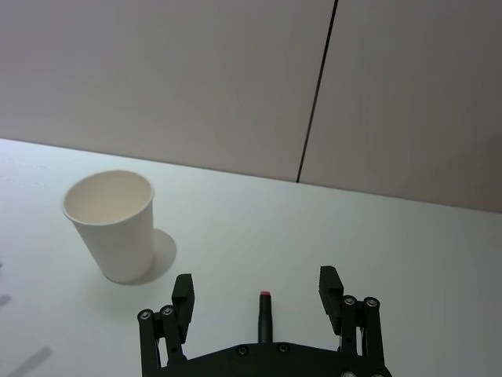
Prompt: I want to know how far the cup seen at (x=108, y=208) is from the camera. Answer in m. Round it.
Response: 0.36 m, roughly.

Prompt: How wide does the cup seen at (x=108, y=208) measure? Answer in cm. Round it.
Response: Maybe 8 cm.

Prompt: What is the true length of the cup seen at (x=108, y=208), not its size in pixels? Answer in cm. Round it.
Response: 12 cm end to end.

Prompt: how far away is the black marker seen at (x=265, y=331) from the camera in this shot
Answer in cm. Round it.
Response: Roughly 33 cm from the viewpoint.

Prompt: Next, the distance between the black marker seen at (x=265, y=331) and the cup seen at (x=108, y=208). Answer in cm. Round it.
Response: It comes to 23 cm.

